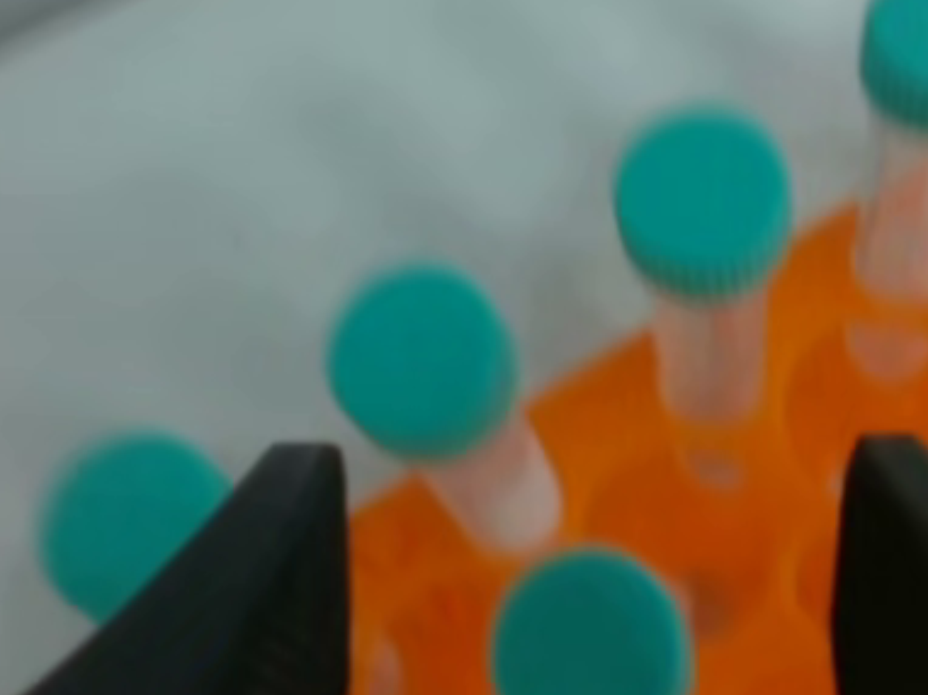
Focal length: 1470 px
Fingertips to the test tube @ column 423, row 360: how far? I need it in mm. 38 mm
